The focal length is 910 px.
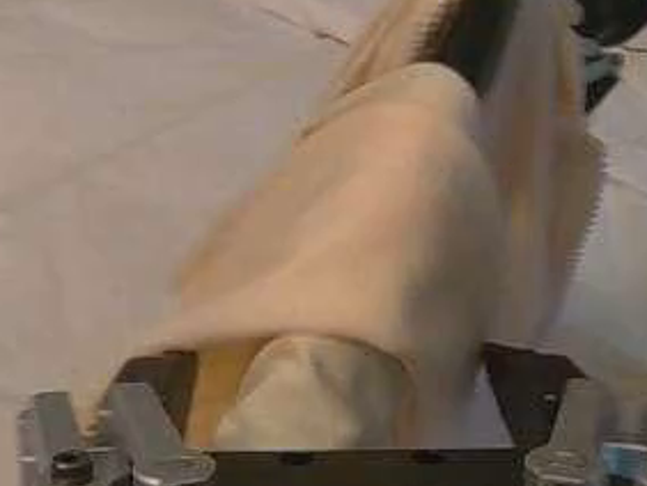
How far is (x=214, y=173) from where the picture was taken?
2.497ft

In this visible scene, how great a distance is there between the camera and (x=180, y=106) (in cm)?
83.8

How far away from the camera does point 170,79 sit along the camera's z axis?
87.5cm

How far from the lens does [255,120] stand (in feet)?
2.716

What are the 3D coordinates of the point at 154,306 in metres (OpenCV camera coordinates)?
(-0.117, 0.043, 0.629)

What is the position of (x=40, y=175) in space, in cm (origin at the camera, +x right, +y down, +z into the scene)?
(-23.3, -5.6, 73.5)

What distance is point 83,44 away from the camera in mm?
910

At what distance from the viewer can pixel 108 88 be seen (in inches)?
33.57

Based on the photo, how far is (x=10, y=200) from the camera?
70.4cm

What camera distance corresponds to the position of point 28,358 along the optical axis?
57.7cm

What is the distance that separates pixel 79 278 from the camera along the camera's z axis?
0.643 meters
